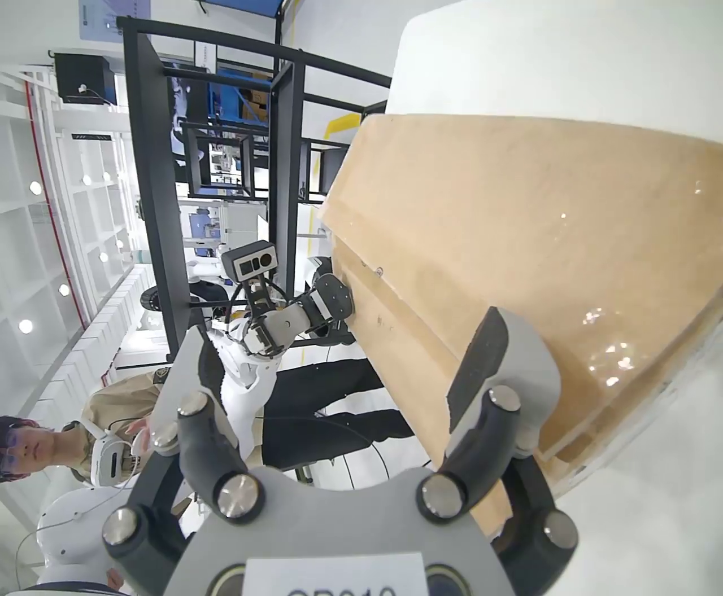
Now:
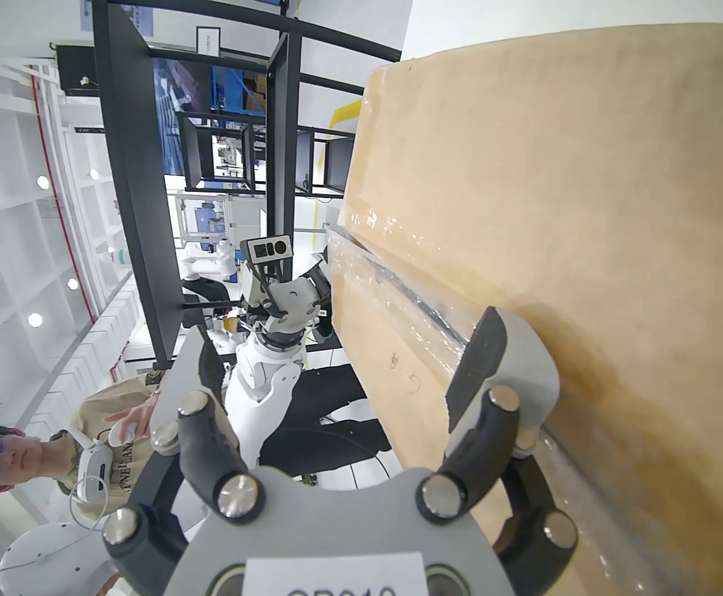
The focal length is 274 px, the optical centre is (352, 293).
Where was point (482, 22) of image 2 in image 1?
[455, 66]
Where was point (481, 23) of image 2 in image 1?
[454, 67]
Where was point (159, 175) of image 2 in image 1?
[171, 184]
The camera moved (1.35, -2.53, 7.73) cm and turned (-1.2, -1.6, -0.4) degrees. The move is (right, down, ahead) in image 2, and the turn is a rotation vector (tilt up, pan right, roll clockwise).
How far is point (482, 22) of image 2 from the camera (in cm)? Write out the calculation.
Match in image 1: (455, 66)
Lens distortion: too large to triangulate
Depth by eye ≈ 27.8 cm
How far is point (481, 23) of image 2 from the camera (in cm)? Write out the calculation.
Match in image 1: (454, 67)
Lens distortion: too large to triangulate
Depth by eye ≈ 27.9 cm
